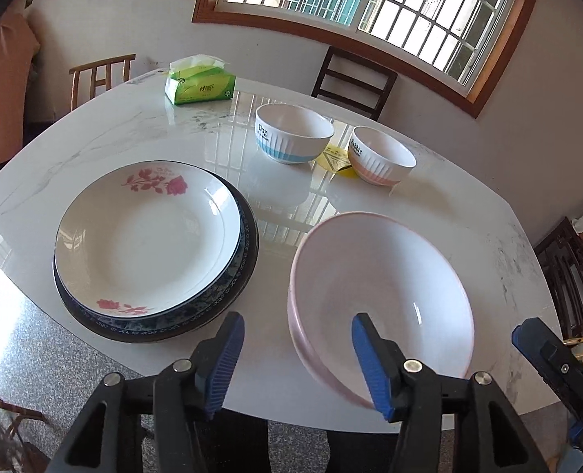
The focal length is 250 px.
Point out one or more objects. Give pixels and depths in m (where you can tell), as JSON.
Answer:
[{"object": "white rose plate", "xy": [146, 237], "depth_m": 0.196}, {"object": "green tissue pack", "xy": [199, 85], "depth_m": 0.393}, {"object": "white marble table", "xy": [444, 209], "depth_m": 0.407}, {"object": "blue-striped bowl", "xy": [293, 133]}, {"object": "big pink bowl", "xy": [383, 286], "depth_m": 0.199}, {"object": "pink-striped bowl", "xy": [381, 156]}]

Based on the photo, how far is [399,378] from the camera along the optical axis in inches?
2.58

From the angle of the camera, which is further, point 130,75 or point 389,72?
point 130,75

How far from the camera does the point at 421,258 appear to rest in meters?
0.19

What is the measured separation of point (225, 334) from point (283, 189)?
235 mm

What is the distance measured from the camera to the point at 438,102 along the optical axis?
0.94 meters

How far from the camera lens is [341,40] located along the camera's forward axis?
83.6cm

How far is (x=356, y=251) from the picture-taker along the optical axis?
193mm

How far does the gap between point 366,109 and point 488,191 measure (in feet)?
2.23

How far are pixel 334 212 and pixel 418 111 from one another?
3.535 feet

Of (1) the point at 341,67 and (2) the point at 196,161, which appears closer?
(2) the point at 196,161

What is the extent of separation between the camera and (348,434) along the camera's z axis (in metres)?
0.15

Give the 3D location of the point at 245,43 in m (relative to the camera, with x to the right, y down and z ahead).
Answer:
(-0.214, -0.898, 0.888)

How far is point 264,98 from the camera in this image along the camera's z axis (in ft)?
1.66

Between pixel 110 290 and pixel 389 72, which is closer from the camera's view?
pixel 110 290

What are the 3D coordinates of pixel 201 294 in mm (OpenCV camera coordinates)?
(-60, 38, 156)

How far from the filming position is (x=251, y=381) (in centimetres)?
16.0
